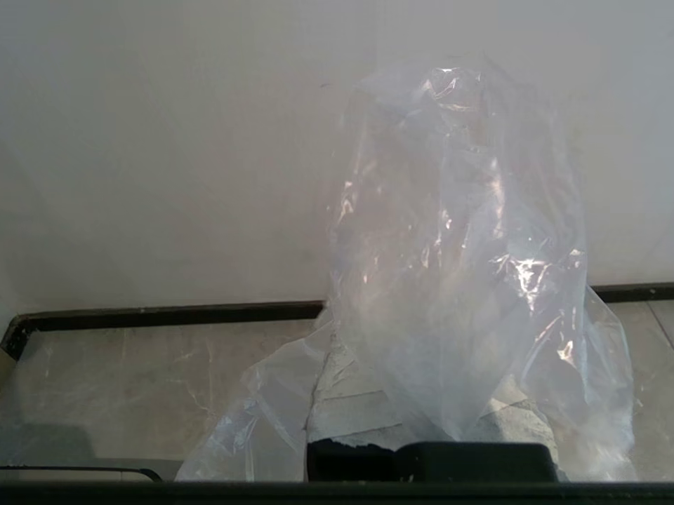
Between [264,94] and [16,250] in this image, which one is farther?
[16,250]

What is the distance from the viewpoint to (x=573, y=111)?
59.2cm

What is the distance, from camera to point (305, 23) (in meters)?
0.510

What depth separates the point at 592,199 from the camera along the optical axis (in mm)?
703

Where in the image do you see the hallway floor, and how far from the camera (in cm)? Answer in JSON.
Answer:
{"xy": [125, 379], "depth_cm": 81.9}

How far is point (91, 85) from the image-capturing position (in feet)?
1.825

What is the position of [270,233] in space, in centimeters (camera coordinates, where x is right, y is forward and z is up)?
(-10.6, 74.0, 3.0)

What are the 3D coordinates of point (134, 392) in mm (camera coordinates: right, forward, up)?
(-347, 801, -241)

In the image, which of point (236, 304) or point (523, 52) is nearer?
point (523, 52)

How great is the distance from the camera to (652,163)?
655 mm

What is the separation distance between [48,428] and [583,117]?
943 millimetres

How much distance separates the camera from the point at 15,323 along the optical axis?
2.835 ft

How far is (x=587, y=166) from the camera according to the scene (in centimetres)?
65.7

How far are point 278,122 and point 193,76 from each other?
0.366ft

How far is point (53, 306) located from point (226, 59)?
0.603 meters

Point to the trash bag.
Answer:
(461,266)

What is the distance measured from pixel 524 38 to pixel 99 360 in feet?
2.800

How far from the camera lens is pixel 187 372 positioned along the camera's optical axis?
2.705 feet

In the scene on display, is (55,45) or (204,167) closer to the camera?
(55,45)
